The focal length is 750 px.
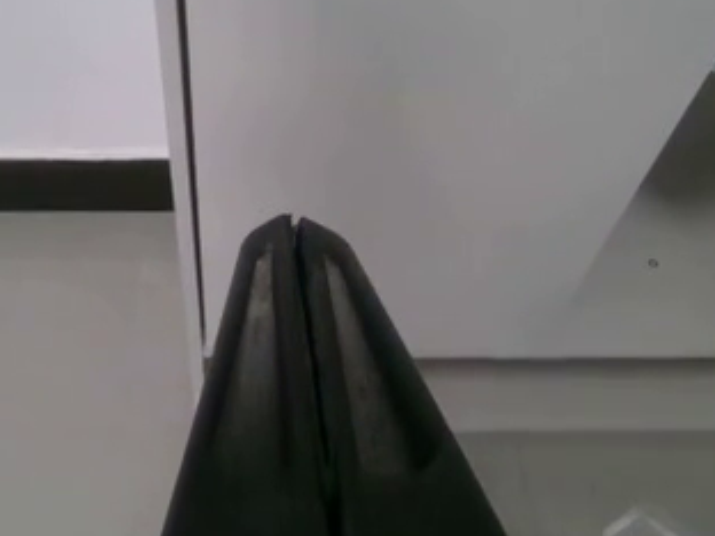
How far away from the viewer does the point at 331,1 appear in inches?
11.24

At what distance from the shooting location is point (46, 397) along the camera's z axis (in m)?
0.563

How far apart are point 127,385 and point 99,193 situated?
18.5 centimetres

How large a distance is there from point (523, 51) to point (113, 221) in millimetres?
456

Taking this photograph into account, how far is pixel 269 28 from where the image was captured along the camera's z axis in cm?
29.0

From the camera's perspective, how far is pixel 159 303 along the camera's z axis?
627 millimetres

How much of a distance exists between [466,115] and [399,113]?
30 millimetres

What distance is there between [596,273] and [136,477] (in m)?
0.361

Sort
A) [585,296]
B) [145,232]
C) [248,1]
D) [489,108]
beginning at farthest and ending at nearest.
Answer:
[145,232] → [585,296] → [489,108] → [248,1]

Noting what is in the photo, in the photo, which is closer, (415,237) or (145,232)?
(415,237)

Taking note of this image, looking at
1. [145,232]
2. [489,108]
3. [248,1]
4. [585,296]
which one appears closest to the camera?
[248,1]

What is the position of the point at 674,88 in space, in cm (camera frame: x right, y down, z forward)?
(13.2, -7.7, 34.5)

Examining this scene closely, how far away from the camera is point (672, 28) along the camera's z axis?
1.051ft

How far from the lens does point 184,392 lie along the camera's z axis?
0.585m

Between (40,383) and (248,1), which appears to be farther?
(40,383)

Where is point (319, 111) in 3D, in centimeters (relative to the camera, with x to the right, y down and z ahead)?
(-1.8, -6.8, 32.6)

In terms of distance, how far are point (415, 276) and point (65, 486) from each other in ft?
1.016

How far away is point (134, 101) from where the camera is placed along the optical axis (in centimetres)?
59.5

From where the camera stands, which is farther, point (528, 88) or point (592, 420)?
point (592, 420)

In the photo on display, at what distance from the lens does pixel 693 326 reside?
21.04 inches

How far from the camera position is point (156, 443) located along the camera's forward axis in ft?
1.829

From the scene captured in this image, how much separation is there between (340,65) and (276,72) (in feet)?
0.087

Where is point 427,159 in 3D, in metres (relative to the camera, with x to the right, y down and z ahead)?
(0.030, -0.051, 0.358)
